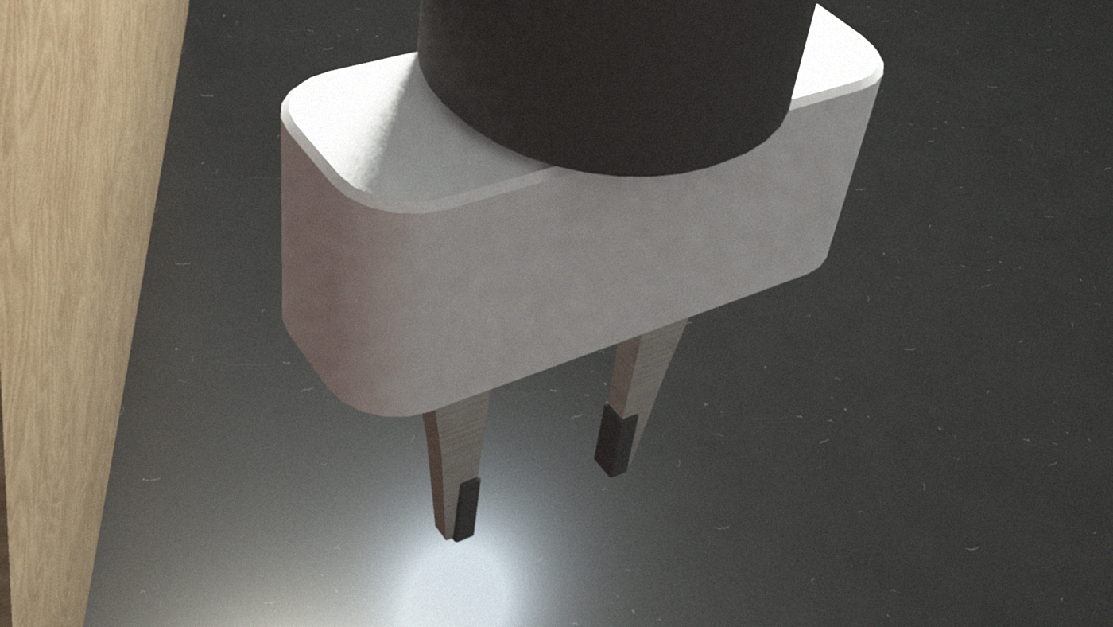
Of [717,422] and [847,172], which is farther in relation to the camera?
[717,422]

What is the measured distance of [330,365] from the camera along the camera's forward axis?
0.915ft

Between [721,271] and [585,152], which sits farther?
[721,271]

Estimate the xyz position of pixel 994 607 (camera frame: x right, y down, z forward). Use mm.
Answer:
(434, 291, 1428)

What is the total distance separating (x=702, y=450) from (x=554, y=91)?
4.095 ft

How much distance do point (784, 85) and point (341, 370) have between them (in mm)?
99

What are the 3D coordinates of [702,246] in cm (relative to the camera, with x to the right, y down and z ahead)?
(3.0, -1.4, 29.9)

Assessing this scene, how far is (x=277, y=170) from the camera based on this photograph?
160.1 centimetres

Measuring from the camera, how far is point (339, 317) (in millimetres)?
268

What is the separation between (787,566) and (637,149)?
3.926 feet

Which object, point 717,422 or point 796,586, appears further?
point 717,422

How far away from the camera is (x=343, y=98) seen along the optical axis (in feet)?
0.884

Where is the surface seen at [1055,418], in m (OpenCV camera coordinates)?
(0.566, 0.119, 1.638)

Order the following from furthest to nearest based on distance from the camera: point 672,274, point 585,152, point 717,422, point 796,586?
point 717,422
point 796,586
point 672,274
point 585,152

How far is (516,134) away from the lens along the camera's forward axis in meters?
0.256

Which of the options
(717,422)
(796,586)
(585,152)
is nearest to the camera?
(585,152)

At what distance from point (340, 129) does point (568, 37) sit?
0.048m

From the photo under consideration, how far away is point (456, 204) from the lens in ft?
0.823

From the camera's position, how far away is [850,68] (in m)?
0.300

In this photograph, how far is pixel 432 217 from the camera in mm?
250

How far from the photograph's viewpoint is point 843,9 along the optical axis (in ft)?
6.983

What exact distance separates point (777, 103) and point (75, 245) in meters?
0.599

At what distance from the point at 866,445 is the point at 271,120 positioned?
0.758m
